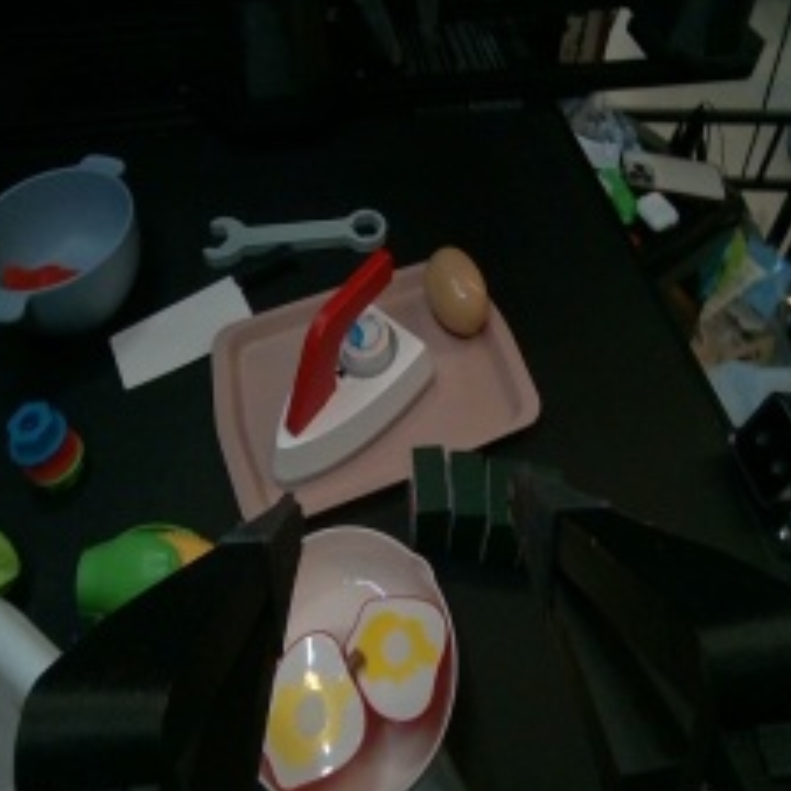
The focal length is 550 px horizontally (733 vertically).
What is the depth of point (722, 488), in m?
0.37
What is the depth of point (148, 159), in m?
0.54
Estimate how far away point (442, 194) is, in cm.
52.0
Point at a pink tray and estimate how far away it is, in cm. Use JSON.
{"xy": [474, 393], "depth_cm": 40.0}
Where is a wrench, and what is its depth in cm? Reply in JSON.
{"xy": [302, 239], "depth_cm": 47.6}
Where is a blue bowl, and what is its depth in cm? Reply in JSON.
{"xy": [50, 239], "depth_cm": 45.0}
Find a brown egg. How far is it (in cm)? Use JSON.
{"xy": [456, 295], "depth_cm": 41.1}
